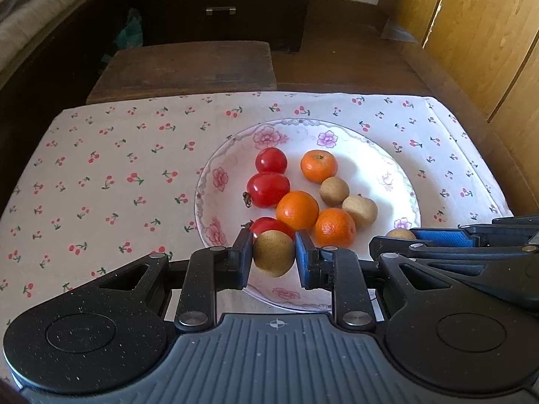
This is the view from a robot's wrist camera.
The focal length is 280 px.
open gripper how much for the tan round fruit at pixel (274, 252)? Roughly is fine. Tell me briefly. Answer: Roughly 1 inch.
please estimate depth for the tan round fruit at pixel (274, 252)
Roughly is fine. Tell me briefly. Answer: Roughly 5 inches from the viewpoint.
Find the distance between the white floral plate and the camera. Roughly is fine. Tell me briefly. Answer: Looks like 10 inches.
